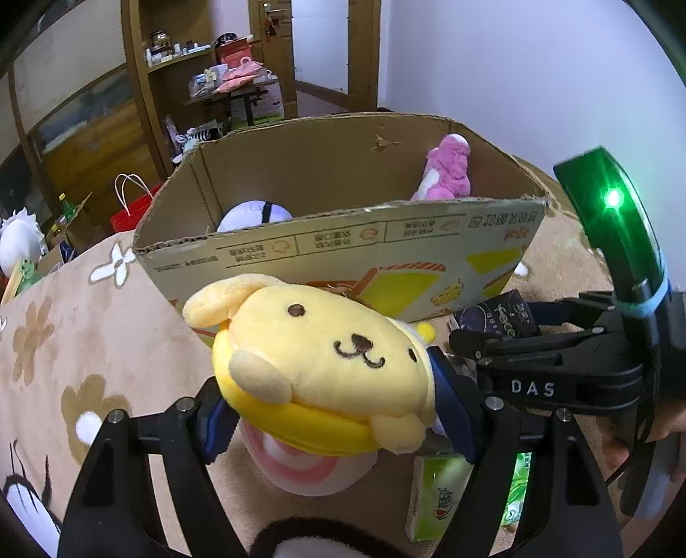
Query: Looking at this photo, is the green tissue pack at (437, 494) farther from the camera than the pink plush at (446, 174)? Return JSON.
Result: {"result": false}
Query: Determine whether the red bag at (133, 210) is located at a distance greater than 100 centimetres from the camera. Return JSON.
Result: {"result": false}
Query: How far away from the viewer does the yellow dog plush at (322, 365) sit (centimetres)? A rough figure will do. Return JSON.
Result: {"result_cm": 8}
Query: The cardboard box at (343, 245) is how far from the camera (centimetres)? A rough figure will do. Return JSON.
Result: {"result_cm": 12}
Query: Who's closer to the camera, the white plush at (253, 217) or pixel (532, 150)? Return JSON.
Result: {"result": "white plush at (253, 217)"}
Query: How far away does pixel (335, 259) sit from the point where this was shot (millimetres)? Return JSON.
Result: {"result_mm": 126}
